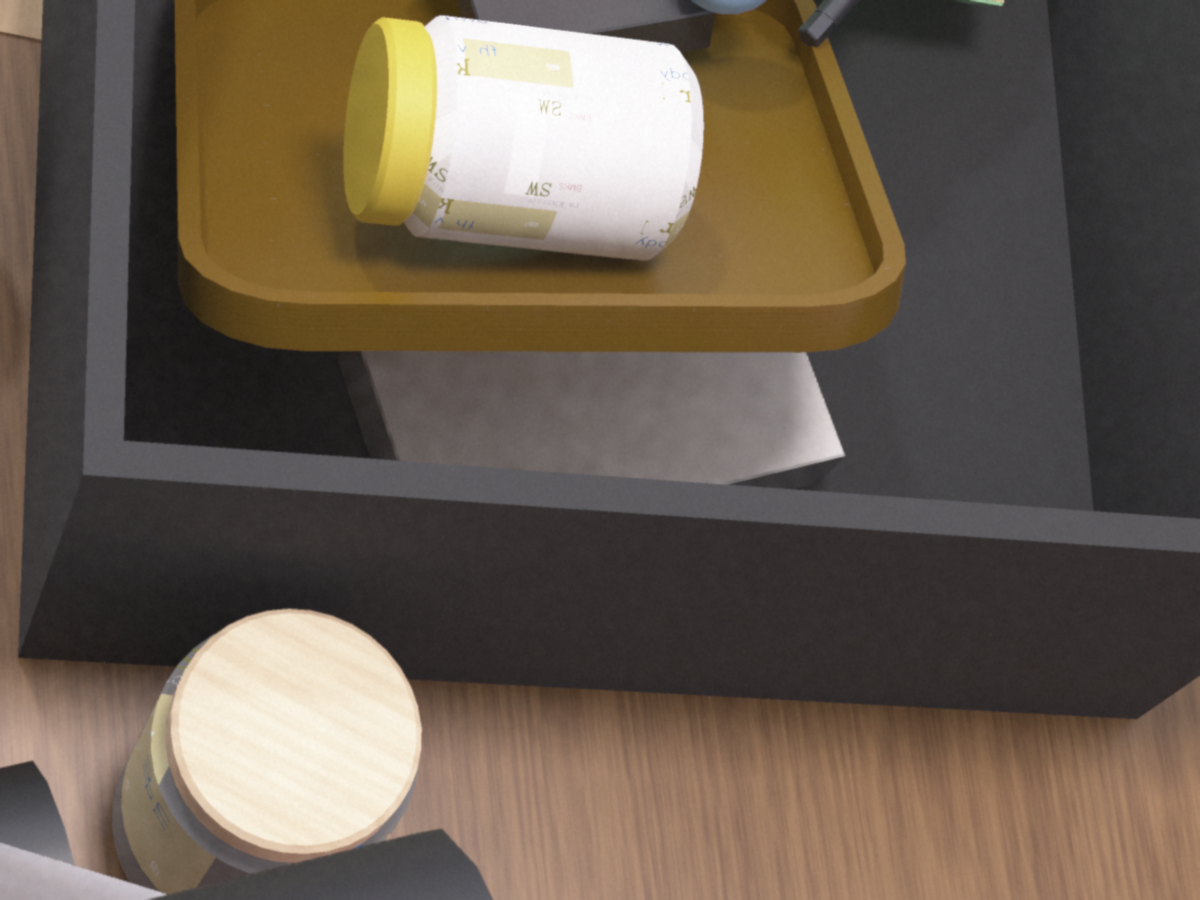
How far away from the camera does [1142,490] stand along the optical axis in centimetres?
115.7

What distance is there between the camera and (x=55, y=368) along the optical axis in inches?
40.07

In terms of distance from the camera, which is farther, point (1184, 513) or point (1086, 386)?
point (1086, 386)

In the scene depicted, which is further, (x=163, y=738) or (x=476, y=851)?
(x=476, y=851)

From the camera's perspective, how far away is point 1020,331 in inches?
47.91

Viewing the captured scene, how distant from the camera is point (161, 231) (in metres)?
1.14

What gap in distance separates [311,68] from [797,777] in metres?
0.30

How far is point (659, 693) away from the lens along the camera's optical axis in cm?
112.9

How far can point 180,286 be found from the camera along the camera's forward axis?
3.301 feet

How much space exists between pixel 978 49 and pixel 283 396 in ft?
1.04

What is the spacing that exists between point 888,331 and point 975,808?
181 mm

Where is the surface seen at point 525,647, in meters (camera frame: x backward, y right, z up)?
(-1.076, -0.025, -0.065)

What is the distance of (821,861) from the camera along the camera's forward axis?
1.12 m

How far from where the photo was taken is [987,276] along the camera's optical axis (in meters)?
1.22

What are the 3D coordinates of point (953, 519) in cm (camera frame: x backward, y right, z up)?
(-98.8, 10.7, -2.1)

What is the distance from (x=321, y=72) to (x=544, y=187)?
6.64 inches

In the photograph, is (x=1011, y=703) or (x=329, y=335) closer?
(x=329, y=335)
